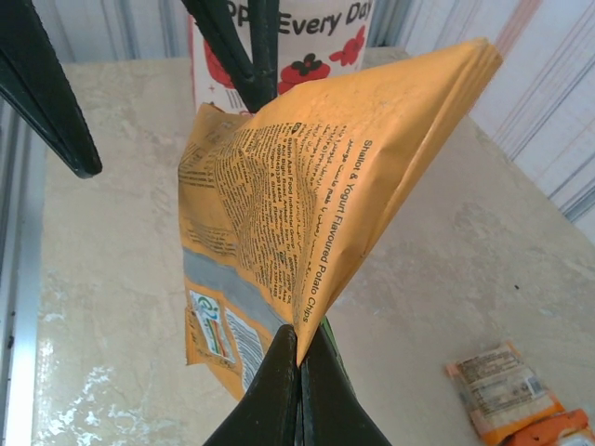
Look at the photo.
Input: What's the z-distance of the packet @ (307, 186) from the camera? Round it.
Output: 3 inches from the camera.
Input: How much more distant from the viewpoint is pixel (378, 19) than pixel (568, 387)? Round it.
Output: Pixel (378, 19) sits 17 inches further back.
Input: Estimate depth: pixel (112, 125). Round it.
Output: Maybe 21 inches.
Input: Is pixel (112, 112) farther from the camera than pixel (235, 264)? Answer yes or no.
Output: yes
Input: How far are pixel (235, 264) and pixel (550, 115) from each other? Round it.
Output: Just about 24 inches.
